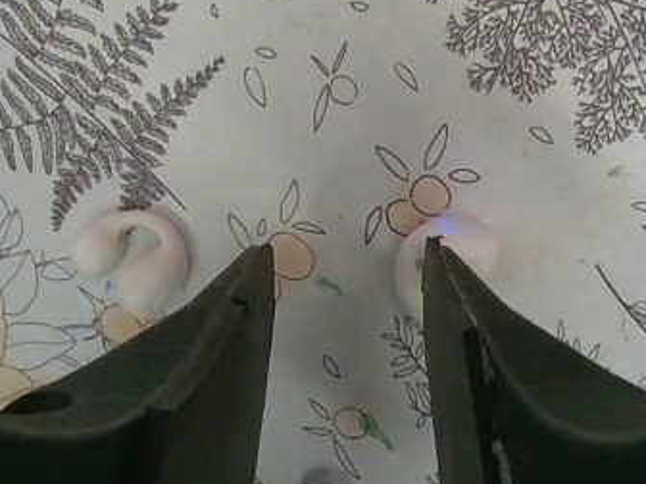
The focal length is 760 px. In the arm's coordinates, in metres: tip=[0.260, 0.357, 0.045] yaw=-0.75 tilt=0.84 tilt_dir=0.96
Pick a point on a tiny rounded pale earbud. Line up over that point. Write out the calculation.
Tiny rounded pale earbud: at (458, 229)
Going straight down, the gripper lands at: (368, 241)
Offset right in the image ≈ 0.021 m
Offset up in the image ≈ 0.003 m
Image right, in the arm's axes = (cos(yaw), sin(yaw)) = (cos(-0.75), sin(-0.75)) = (0.732, -0.682)
Image up, in the arm's axes = (-sin(yaw), cos(yaw)) = (0.682, 0.732)
Move = offset right × image right + offset up × image up = 0.021 × (0.732, -0.682) + 0.003 × (0.682, 0.732) = (0.017, -0.012) m
Goal = tip + move = (0.260, 0.357) + (0.017, -0.012) = (0.277, 0.345) m
Distance to move = √(0.017² + (-0.012)²) = 0.021 m
Lined up already (within 0.02 m)? 0.021 ≥ 0.02, so no
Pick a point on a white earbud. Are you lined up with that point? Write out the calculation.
White earbud: at (150, 281)
Going straight down, the gripper lands at: (368, 241)
Offset right in the image ≈ -0.053 m
Offset up in the image ≈ -0.011 m
Image right, in the arm's axes = (cos(yaw), sin(yaw)) = (cos(-0.75), sin(-0.75)) = (0.732, -0.682)
Image up, in the arm's axes = (-sin(yaw), cos(yaw)) = (0.682, 0.732)
Move = offset right × image right + offset up × image up = -0.053 × (0.732, -0.682) + (-0.011) × (0.682, 0.732) = (-0.046, 0.028) m
Goal = tip + move = (0.260, 0.357) + (-0.046, 0.028) = (0.214, 0.385) m
Distance to move = √((-0.046)² + 0.028²) = 0.054 m
Lined up (within 0.02 m)? 0.054 ≥ 0.02, so no
